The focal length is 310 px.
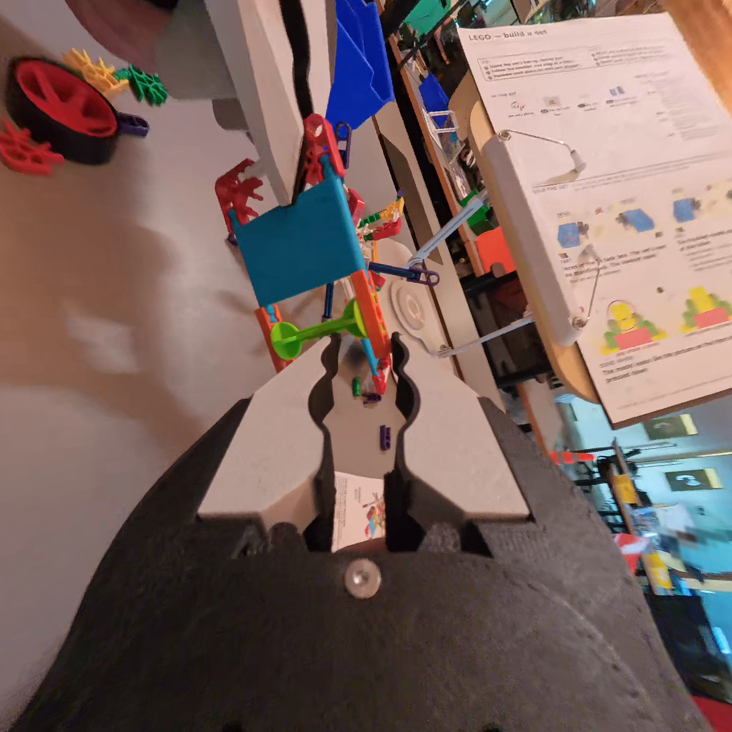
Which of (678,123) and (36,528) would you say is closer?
(36,528)

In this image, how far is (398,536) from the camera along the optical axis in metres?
0.23

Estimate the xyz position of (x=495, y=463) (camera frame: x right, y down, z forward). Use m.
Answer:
(0.031, 0.023, 0.073)

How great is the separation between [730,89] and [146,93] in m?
6.42

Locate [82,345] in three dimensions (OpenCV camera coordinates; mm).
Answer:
(-136, -10, 148)

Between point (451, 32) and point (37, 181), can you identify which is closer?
point (37, 181)

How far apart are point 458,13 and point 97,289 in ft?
19.07

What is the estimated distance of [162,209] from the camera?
0.657 ft

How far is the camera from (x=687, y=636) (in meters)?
1.99

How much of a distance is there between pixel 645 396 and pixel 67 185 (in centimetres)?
43.4

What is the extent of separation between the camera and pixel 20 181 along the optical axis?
0.15 metres

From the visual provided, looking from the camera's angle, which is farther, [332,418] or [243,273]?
[332,418]

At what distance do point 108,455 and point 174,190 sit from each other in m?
0.18

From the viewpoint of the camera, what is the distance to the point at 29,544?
11.7 cm

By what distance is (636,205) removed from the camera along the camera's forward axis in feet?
1.02

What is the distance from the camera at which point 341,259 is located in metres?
0.13

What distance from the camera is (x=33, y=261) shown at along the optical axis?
144mm
